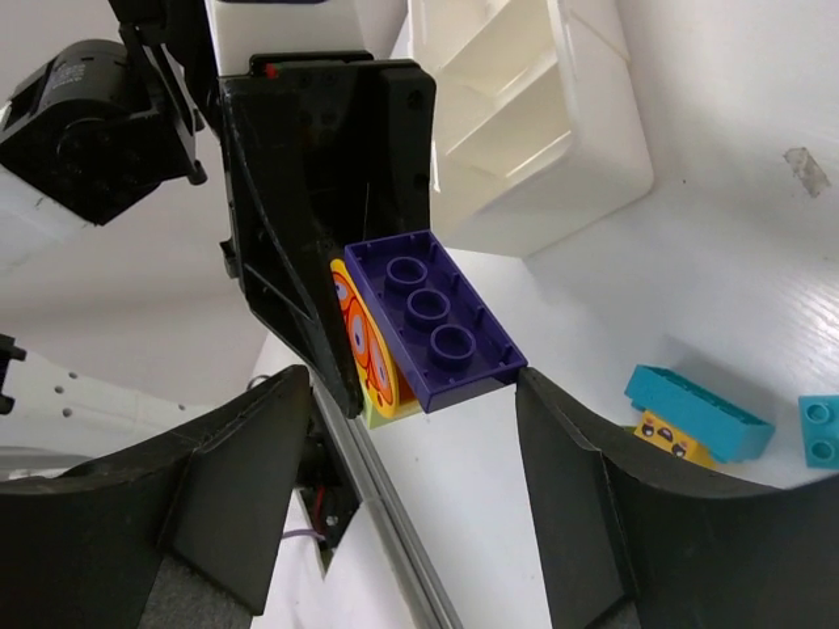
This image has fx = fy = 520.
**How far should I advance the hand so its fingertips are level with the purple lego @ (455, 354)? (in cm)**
Close to 0.5 cm.

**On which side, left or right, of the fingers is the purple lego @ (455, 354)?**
That's right.

